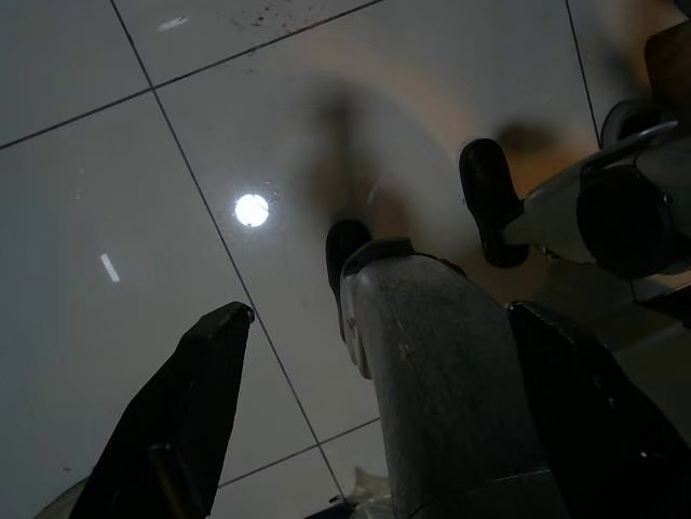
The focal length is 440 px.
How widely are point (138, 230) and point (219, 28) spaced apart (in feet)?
0.960

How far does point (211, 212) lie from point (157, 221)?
75mm

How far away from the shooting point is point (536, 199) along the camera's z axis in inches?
19.16

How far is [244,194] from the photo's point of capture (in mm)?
611

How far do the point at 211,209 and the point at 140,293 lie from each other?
0.158 meters

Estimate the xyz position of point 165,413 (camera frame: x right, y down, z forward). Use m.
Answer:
(-0.031, 0.026, 0.073)

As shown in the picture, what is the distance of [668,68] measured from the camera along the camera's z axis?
2.097 feet

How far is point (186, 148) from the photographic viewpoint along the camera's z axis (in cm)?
59.4

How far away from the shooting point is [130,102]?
0.575m

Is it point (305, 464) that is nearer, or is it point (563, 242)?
point (563, 242)

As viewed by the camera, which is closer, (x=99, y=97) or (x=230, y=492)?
(x=99, y=97)

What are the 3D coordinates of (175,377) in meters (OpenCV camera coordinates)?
(-0.032, 0.022, 0.079)

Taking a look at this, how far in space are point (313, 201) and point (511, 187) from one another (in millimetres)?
275

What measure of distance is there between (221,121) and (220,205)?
0.114 metres

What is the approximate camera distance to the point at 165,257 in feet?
2.034

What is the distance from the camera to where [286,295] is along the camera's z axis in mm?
651

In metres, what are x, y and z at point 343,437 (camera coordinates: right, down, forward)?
(-0.011, 0.294, 0.712)

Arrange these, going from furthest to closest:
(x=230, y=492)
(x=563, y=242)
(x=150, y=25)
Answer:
(x=230, y=492) > (x=150, y=25) > (x=563, y=242)

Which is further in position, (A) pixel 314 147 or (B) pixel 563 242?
(A) pixel 314 147

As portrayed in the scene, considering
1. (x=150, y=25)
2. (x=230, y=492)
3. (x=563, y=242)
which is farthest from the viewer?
(x=230, y=492)

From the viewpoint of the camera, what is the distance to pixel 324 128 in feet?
2.003

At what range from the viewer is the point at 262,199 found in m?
0.616
